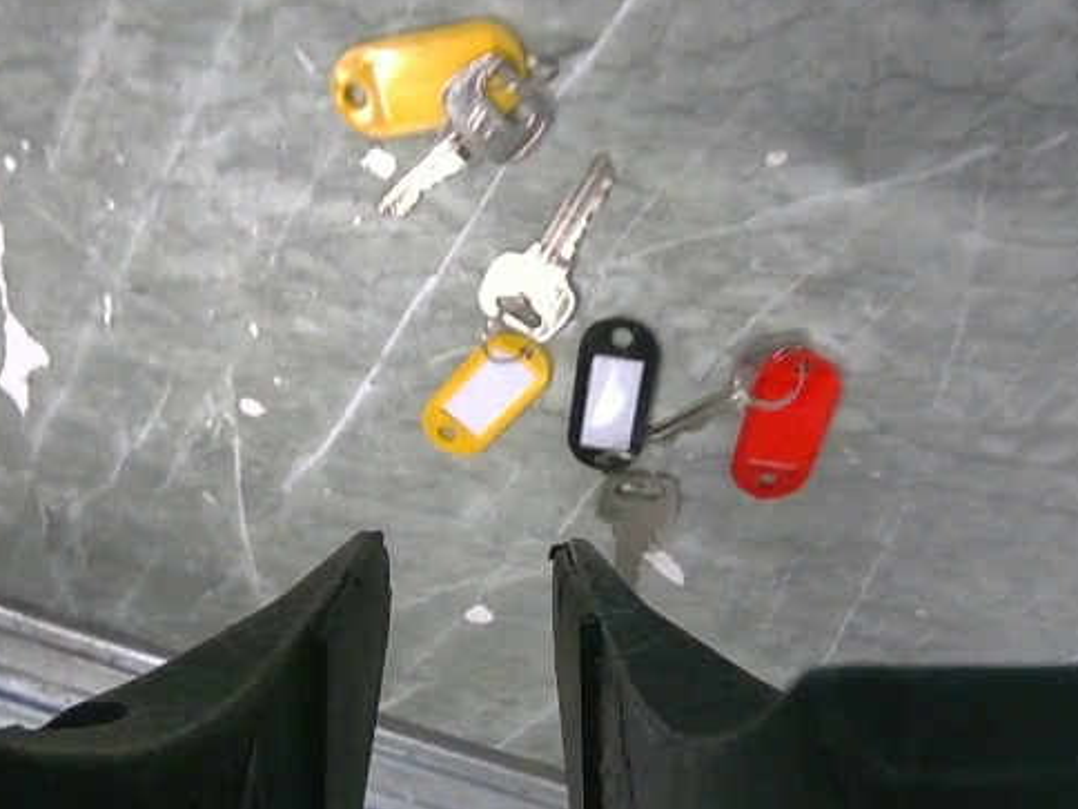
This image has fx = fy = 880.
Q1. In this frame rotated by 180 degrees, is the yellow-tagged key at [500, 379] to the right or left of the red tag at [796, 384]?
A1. right

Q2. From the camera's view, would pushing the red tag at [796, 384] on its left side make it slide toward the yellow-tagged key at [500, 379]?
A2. no

